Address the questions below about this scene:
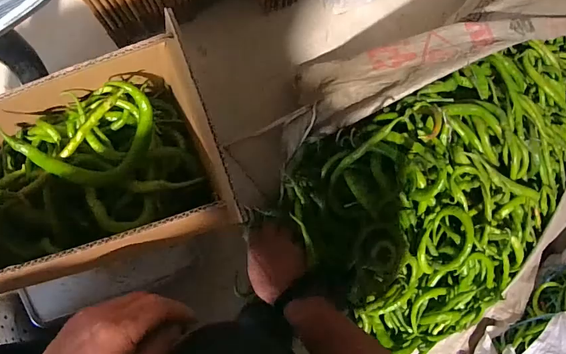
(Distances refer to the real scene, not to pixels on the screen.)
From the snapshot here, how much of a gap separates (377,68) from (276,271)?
14.52 inches

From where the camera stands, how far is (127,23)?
59.1 centimetres

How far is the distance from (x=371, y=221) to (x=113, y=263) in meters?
0.395

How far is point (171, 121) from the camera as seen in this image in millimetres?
490

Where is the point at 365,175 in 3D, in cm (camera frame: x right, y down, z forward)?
(13.5, -0.1, 66.7)

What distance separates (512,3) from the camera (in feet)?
2.122

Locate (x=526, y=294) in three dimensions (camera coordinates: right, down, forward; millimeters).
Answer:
(545, 262, 767)

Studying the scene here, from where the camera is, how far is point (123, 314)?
0.823 feet

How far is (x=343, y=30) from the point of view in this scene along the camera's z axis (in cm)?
78.0

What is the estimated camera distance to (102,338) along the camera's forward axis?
232 millimetres

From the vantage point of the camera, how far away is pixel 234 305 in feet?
2.258

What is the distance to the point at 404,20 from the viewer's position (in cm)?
81.7

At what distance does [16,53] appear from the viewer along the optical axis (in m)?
0.537

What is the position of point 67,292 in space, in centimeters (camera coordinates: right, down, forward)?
(-32.2, 18.6, 55.5)
